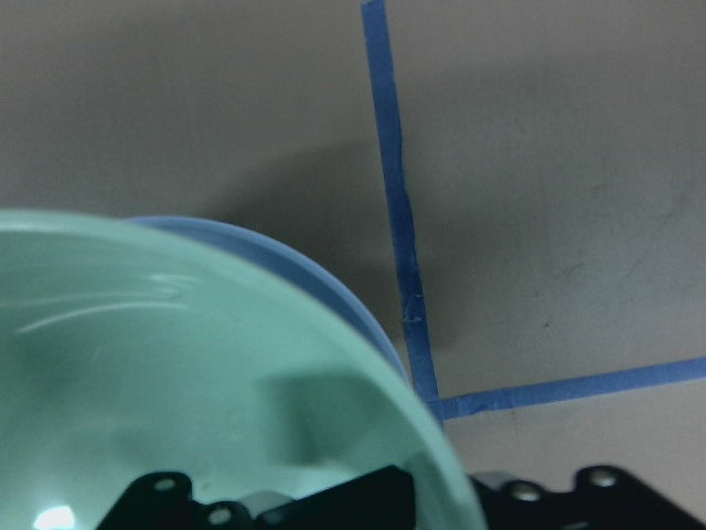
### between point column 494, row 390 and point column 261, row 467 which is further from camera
Point column 494, row 390.

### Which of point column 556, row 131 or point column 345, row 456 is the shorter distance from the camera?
Point column 345, row 456.

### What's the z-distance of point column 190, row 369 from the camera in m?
0.171 m.

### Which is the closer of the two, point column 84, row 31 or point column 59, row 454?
Point column 59, row 454.

